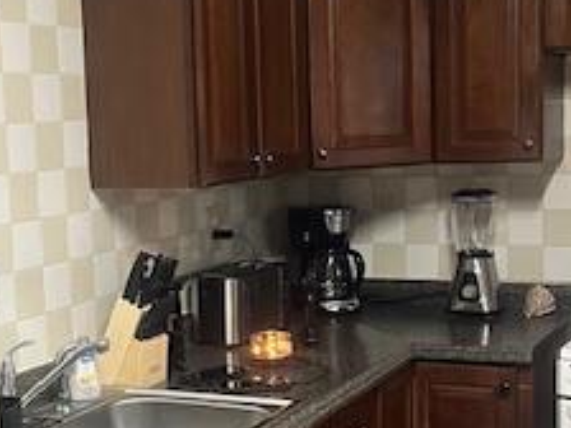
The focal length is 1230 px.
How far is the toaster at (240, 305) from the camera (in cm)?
309.8
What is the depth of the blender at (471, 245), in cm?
349.8
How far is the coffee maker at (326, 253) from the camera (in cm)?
368.2
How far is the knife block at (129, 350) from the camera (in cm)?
272.5
